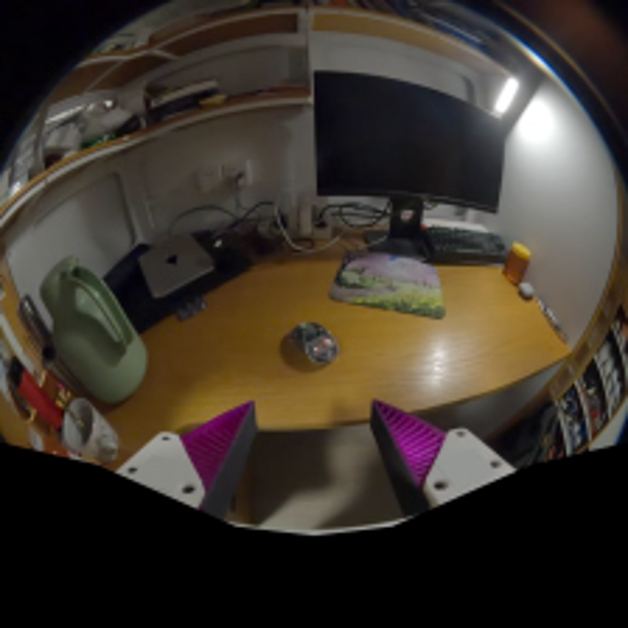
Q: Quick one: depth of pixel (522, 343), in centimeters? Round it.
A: 42
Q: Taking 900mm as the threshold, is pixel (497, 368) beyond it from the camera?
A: Nope
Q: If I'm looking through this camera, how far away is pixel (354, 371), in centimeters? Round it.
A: 40
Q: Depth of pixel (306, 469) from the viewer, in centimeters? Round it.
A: 92
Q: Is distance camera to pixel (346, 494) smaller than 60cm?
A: Nope
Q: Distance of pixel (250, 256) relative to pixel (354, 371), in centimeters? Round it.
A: 46
